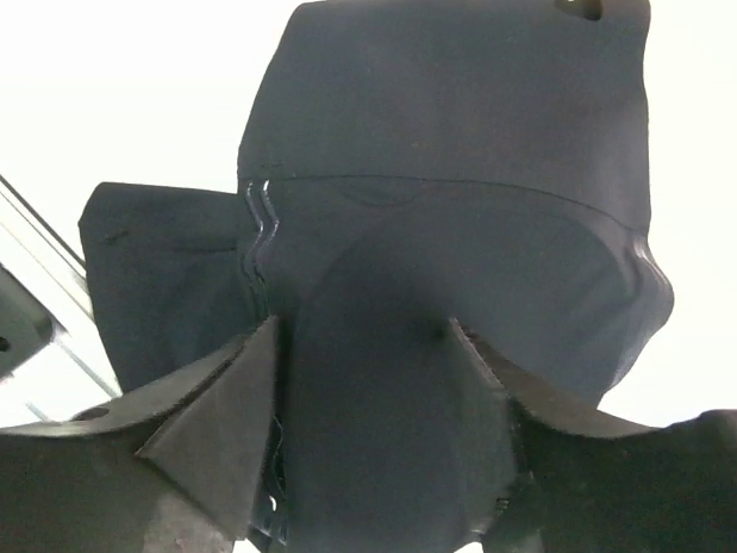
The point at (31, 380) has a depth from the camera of 19.0 cm.
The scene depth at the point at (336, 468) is 16.5 cm.
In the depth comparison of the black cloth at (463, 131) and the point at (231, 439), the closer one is the point at (231, 439).
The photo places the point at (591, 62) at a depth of 16.5 cm.
